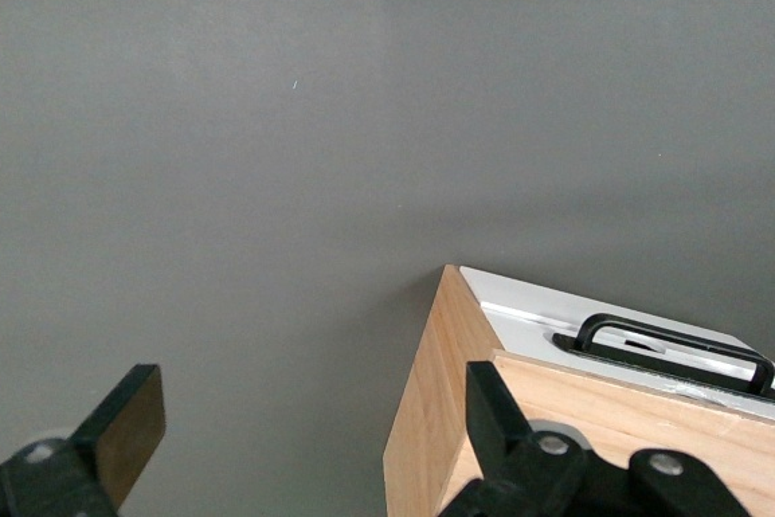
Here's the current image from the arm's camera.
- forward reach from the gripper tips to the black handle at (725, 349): 26.0 centimetres
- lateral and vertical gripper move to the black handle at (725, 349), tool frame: 32.4 centimetres to the right / 8.5 centimetres down
